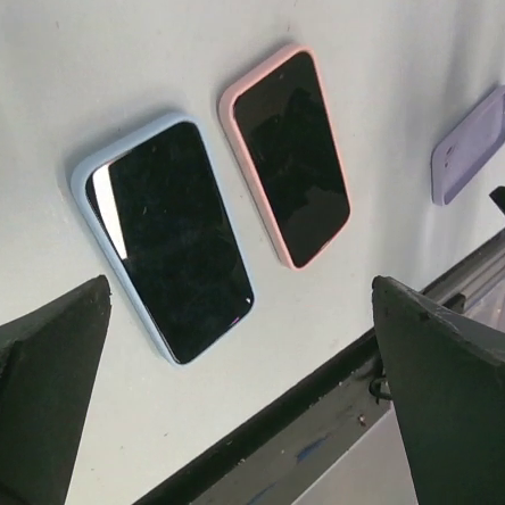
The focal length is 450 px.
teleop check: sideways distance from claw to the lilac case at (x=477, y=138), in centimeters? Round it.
Maybe 26 centimeters right.

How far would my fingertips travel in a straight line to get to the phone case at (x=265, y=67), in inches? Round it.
It measures 6 inches.

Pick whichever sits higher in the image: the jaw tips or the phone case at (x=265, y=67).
The phone case at (x=265, y=67) is higher in the image.

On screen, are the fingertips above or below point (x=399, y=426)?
In the camera image, the fingertips are above point (x=399, y=426).

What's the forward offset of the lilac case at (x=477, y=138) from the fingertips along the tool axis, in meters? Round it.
The lilac case at (x=477, y=138) is 0.31 meters ahead.

